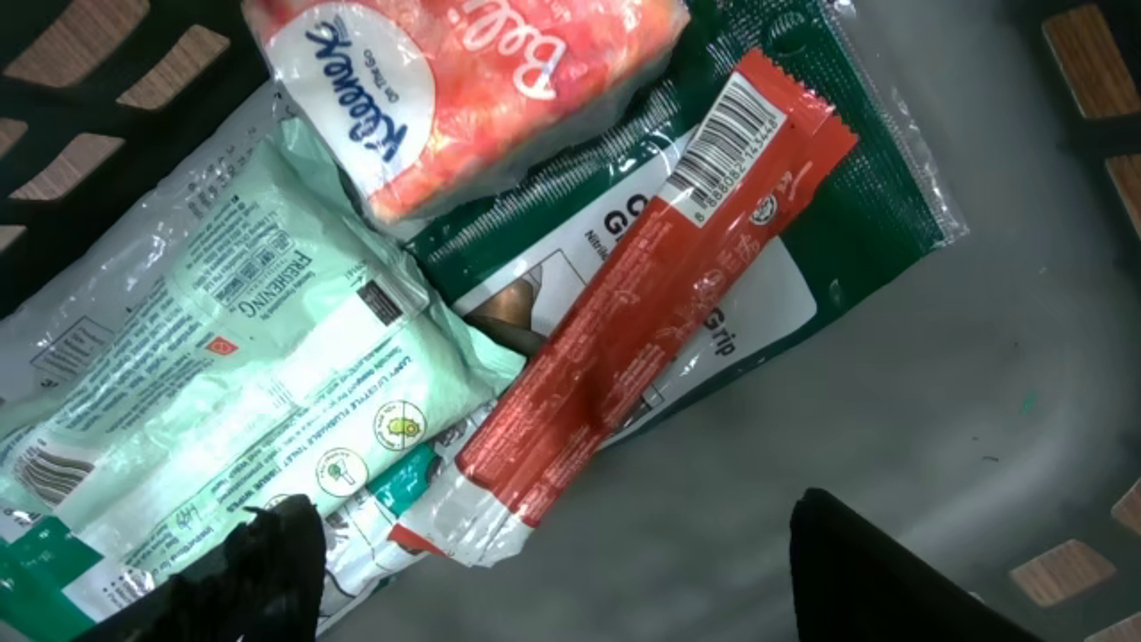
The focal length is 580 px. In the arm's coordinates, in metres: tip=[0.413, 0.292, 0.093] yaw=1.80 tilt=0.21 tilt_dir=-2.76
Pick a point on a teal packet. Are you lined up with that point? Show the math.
Teal packet: pixel (512, 252)
Where the gripper would land: (575, 407)
Gap right in the picture ≈ -0.016 m
Gap up in the picture ≈ 0.037 m
Picture right, in the arm's axes = (cos(yaw), sin(yaw)) = (cos(1.80), sin(1.80)) = (-0.227, 0.974)
Picture up, in the arm's axes = (-sin(yaw), cos(yaw)) = (-0.974, -0.227)
Move = gap right × picture right + gap up × picture up = -0.016 × (-0.227, 0.974) + 0.037 × (-0.974, -0.227) = (-0.032, -0.024) m
Goal = tip + move = (0.413, 0.292) + (-0.032, -0.024) = (0.381, 0.268) m
Distance to move = √((-0.032)² + (-0.024)²) = 0.040 m
Lined up (within 0.02 m)? 0.040 ≥ 0.02, so no
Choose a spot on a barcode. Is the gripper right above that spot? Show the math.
Barcode: pixel (742, 123)
Where the gripper would land: (575, 407)
Gap right in the picture ≈ 0.036 m
Gap up in the picture ≈ 0.068 m
Picture right, in the arm's axes = (cos(yaw), sin(yaw)) = (cos(1.80), sin(1.80)) = (-0.227, 0.974)
Picture up, in the arm's axes = (-sin(yaw), cos(yaw)) = (-0.974, -0.227)
Move = gap right × picture right + gap up × picture up = 0.036 × (-0.227, 0.974) + 0.068 × (-0.974, -0.227) = (-0.074, 0.020) m
Goal = tip + move = (0.413, 0.292) + (-0.074, 0.020) = (0.339, 0.312) m
Distance to move = √((-0.074)² + 0.020²) = 0.077 m
Lined up (within 0.02 m)? 0.077 ≥ 0.02, so no
